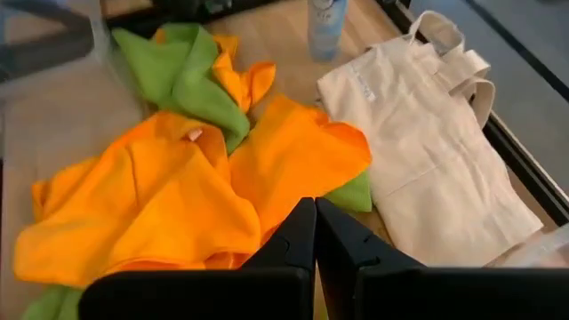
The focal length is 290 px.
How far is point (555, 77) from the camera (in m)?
1.605
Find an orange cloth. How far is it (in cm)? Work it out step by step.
Location: (161, 205)
Opposite edges: (34, 210), (365, 167)
Span in pixels = √((365 - 34)² + (210 - 167)²) = 334 px
Actual span ≈ 46.2 cm
Depth = focal length × actual span / span in pixels = 290 × 46.2 / 334 = 40.1 cm
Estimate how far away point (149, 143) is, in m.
0.441
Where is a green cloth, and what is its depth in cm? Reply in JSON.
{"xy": [171, 65], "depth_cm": 47.6}
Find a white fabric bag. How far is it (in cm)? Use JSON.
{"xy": [457, 217], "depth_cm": 36.6}
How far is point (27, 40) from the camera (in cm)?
53.9
